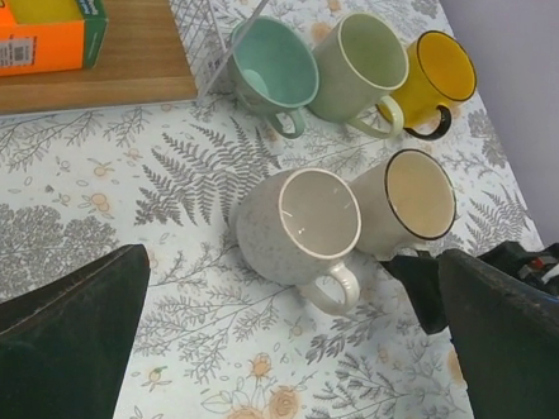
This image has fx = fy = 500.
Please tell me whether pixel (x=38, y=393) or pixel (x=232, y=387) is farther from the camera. pixel (x=232, y=387)
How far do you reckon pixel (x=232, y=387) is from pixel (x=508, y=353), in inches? 13.5
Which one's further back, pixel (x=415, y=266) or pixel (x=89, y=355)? pixel (x=415, y=266)
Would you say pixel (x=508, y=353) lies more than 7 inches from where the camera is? no
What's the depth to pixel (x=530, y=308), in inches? 3.8
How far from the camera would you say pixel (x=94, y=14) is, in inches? 14.1
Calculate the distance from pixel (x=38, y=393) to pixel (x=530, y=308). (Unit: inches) 3.7
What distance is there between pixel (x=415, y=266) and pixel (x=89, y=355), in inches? 14.0
